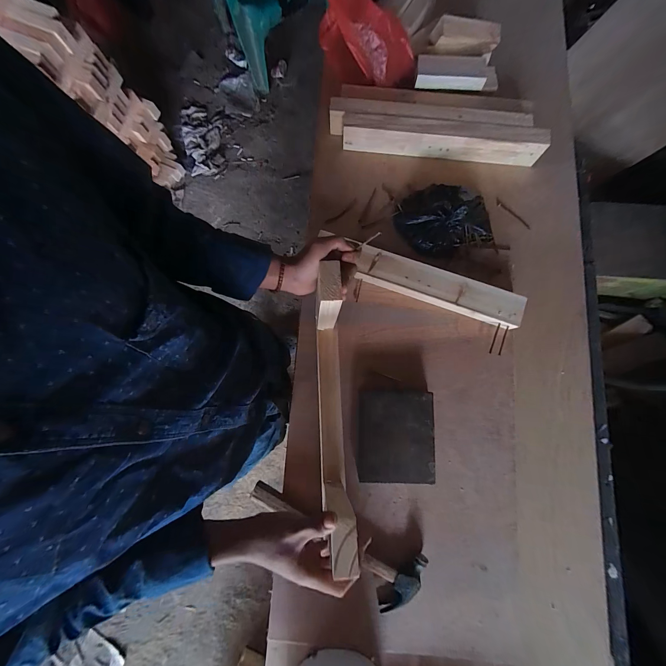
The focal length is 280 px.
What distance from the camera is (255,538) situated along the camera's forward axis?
0.320 meters

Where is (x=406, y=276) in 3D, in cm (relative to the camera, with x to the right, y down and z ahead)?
(14.5, -11.0, 55.7)

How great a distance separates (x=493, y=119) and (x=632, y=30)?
1.318m

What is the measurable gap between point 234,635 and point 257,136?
7.269 ft

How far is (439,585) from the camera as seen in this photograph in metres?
0.500

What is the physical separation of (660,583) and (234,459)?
1.655 metres

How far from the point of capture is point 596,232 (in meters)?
1.193

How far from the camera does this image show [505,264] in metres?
0.596

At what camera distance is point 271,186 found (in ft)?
4.694

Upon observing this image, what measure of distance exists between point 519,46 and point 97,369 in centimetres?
163.3

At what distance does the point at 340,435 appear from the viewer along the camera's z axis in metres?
0.475

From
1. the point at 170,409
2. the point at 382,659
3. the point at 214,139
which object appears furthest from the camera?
the point at 214,139

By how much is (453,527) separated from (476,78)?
0.904 metres

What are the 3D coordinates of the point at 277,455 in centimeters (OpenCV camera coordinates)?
(-24.4, 54.2, 125.8)

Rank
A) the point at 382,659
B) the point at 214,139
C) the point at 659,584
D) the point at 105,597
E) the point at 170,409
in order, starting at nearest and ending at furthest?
the point at 170,409 < the point at 105,597 < the point at 382,659 < the point at 659,584 < the point at 214,139

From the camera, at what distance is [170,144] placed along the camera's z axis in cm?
133.4

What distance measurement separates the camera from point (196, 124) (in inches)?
57.48

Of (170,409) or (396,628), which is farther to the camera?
(396,628)

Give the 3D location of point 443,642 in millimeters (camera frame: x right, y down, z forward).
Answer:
(187, 526, 483)

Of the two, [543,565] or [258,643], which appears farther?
[258,643]

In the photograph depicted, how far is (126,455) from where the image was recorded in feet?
0.693

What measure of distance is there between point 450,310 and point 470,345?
7.9cm

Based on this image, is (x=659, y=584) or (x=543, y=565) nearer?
(x=543, y=565)
